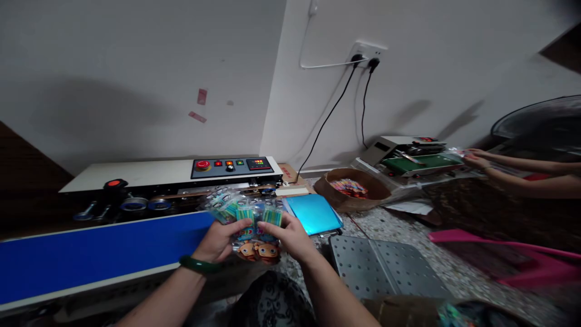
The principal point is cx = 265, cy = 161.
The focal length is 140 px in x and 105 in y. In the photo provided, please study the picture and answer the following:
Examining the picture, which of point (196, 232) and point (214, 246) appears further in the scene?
point (196, 232)

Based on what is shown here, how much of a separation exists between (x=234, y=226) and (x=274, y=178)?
0.271 metres

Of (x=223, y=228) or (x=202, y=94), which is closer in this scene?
(x=223, y=228)

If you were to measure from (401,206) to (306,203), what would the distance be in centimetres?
105.5

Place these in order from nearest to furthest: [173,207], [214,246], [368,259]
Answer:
[214,246], [173,207], [368,259]

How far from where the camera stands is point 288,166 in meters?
0.961

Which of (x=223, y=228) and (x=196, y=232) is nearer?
(x=223, y=228)

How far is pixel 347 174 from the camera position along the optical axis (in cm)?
112.1

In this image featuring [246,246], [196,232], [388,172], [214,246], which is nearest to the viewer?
[214,246]

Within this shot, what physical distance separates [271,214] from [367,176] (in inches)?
42.69

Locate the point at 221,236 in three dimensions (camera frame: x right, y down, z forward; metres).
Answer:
(-0.076, 0.170, 0.245)

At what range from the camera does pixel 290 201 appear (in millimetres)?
482

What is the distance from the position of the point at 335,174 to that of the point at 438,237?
725 mm

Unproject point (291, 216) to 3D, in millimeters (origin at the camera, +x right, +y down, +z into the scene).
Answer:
(49, 141, 280)

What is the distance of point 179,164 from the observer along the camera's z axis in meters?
0.448

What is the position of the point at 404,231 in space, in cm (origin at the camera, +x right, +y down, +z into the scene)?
(90.1, 59.8, 93.0)

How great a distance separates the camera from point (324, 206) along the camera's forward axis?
48.7 centimetres

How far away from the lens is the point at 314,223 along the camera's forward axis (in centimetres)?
41.8

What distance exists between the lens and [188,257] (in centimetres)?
23.4

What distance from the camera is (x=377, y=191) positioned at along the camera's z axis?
97.6 cm

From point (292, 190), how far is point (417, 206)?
1.129 m

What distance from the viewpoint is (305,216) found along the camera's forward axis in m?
0.436

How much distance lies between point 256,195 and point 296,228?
0.709 feet
